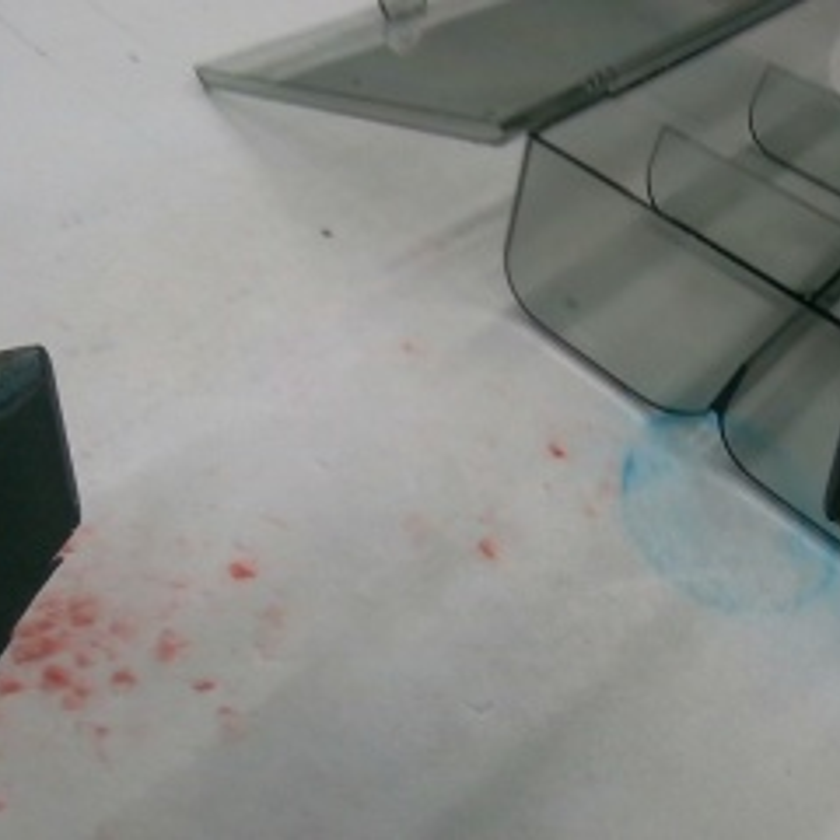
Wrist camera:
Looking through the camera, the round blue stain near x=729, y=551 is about 151mm away.
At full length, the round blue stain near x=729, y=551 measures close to 44mm.
